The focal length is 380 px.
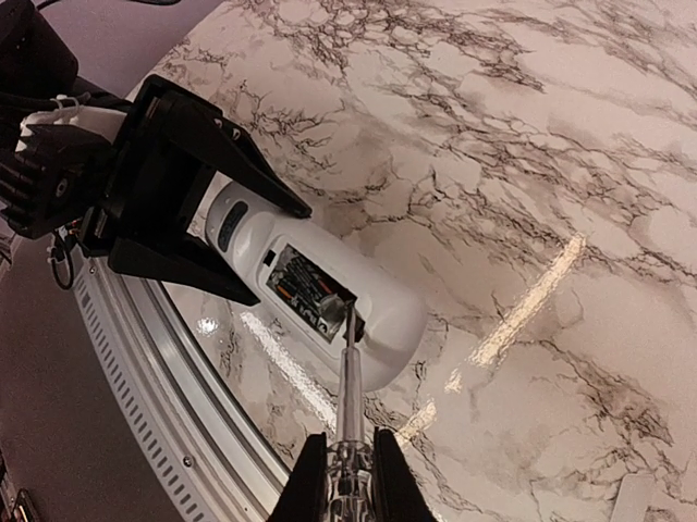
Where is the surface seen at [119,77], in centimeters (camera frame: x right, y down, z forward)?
(-39.1, -32.0, 53.2)

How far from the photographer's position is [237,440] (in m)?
0.28

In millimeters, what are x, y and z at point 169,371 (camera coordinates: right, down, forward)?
(-164, 108, 325)

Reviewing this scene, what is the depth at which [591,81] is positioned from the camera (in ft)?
0.88

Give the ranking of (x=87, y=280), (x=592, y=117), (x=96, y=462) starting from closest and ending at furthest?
(x=592, y=117) < (x=96, y=462) < (x=87, y=280)

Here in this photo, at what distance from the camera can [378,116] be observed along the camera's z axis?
0.33 m

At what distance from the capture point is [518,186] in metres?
0.27

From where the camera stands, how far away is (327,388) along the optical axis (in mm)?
271

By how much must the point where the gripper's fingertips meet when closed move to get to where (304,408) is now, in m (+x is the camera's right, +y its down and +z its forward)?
(-0.030, 0.063, 0.177)

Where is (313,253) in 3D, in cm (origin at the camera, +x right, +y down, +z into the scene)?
(-1.1, -0.2, 15.5)

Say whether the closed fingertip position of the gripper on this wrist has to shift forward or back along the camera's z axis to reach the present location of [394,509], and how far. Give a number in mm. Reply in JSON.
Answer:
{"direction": "back", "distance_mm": 35}

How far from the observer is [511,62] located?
11.93 inches

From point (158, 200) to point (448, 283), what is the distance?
20.0cm

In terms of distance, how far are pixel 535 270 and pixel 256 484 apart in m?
0.27

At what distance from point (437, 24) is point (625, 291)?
1.069 ft

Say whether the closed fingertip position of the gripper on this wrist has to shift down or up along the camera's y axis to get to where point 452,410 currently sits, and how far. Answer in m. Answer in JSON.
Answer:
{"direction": "down", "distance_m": 0.053}

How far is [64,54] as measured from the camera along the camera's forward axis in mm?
146

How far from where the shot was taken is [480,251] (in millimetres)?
263

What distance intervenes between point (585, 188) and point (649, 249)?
70mm

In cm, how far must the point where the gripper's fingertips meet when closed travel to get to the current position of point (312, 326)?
6.0

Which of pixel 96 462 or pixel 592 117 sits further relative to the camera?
pixel 96 462

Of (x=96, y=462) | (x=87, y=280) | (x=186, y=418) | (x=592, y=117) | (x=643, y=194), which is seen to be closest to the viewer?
(x=643, y=194)

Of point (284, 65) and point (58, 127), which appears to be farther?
point (284, 65)

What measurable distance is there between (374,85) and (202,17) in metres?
0.45

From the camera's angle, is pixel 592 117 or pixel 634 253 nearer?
pixel 634 253

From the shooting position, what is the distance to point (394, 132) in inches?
12.61

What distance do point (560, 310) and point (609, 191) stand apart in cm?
10.6
